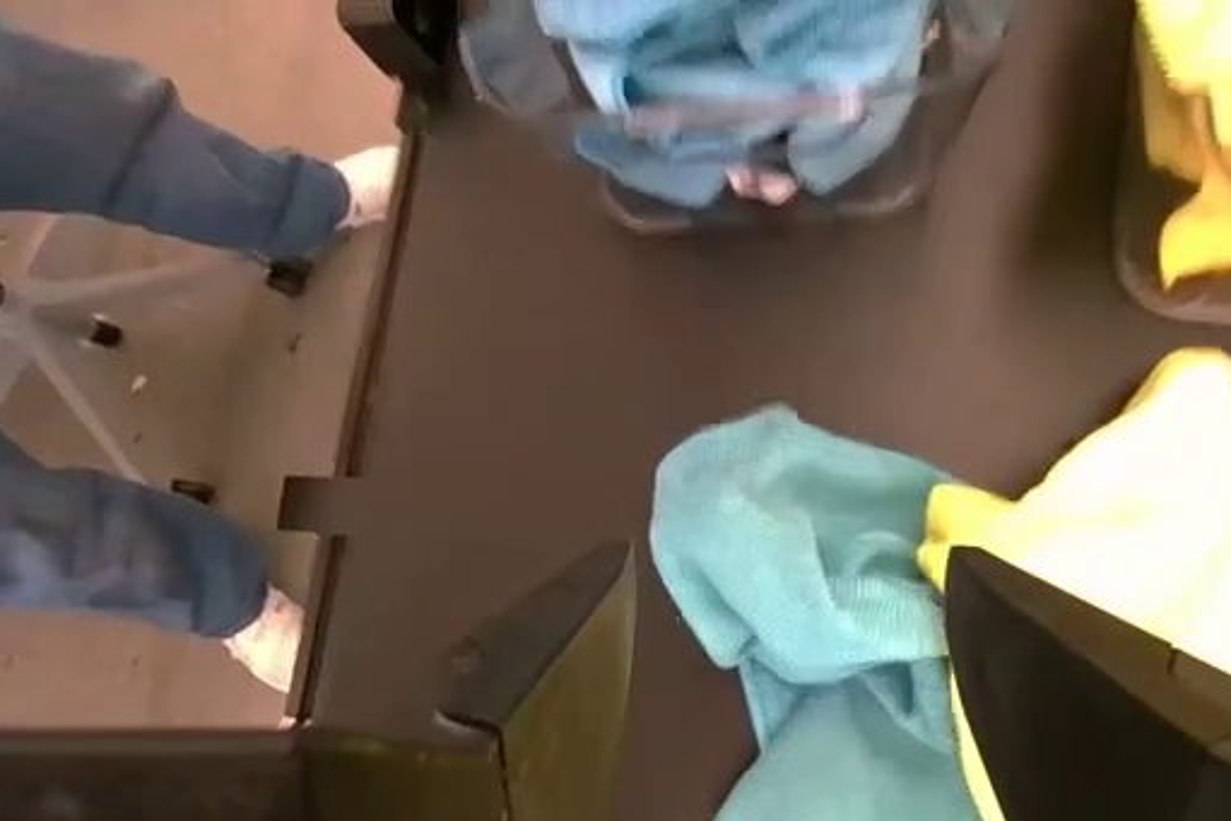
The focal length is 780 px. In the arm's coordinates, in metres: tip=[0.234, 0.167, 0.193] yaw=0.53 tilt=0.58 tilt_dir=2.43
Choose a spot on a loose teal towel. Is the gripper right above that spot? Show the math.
Loose teal towel: pixel (791, 579)
Spot straight below the gripper: (840, 576)
Gap right in the image ≈ -0.014 m
Gap up in the image ≈ -0.001 m
Image right, in the arm's axes = (cos(yaw), sin(yaw)) = (cos(0.53), sin(0.53)) = (0.863, 0.506)
Image up, in the arm's axes = (-sin(yaw), cos(yaw)) = (-0.506, 0.863)
Move = gap right × image right + gap up × image up = -0.014 × (0.863, 0.506) + (-0.001) × (-0.506, 0.863) = (-0.012, -0.008) m
Target = tip + move = (0.234, 0.167) + (-0.012, -0.008) = (0.222, 0.159) m
Length of the move = √((-0.012)² + (-0.008)²) = 0.014 m
Lined up (within 0.02 m)? 0.014 < 0.02, so yes
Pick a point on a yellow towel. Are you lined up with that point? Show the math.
Yellow towel: pixel (1157, 542)
Spot straight below the gripper: (840, 576)
Gap right in the image ≈ 0.085 m
Gap up in the image ≈ 0.009 m
Image right, in the arm's axes = (cos(yaw), sin(yaw)) = (cos(0.53), sin(0.53)) = (0.863, 0.506)
Image up, in the arm's axes = (-sin(yaw), cos(yaw)) = (-0.506, 0.863)
Move = gap right × image right + gap up × image up = 0.085 × (0.863, 0.506) + 0.009 × (-0.506, 0.863) = (0.069, 0.051) m
Target = tip + move = (0.234, 0.167) + (0.069, 0.051) = (0.303, 0.218) m
Length of the move = √(0.069² + 0.051²) = 0.086 m
Lined up (within 0.02 m)? 0.086 ≥ 0.02, so no
